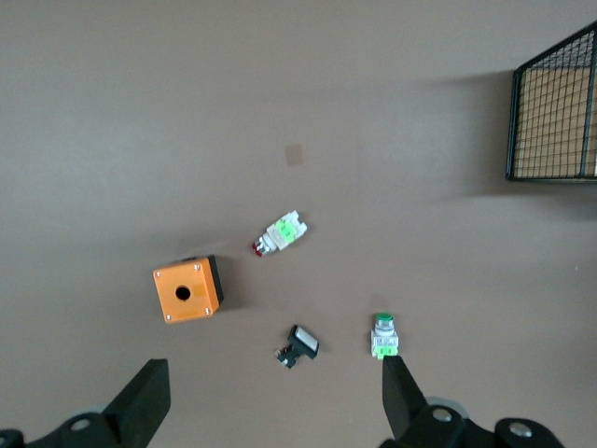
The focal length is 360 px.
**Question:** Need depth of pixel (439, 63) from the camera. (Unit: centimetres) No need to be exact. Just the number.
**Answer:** 51

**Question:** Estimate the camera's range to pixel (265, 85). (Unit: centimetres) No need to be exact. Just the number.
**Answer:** 52

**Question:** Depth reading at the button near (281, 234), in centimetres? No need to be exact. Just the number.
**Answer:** 53

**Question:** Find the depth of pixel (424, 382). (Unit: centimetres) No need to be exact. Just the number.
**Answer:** 57

